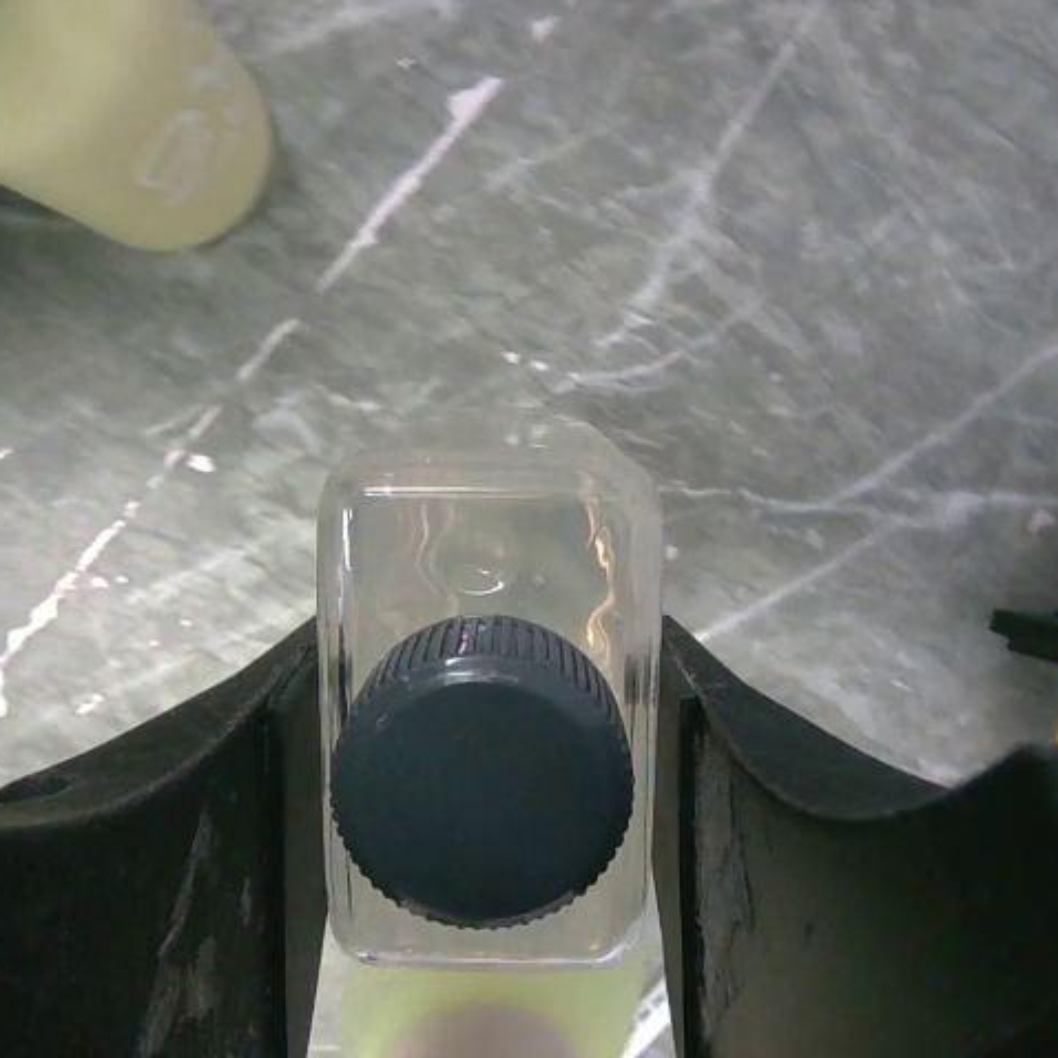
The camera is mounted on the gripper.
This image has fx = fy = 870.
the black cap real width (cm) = 3.4
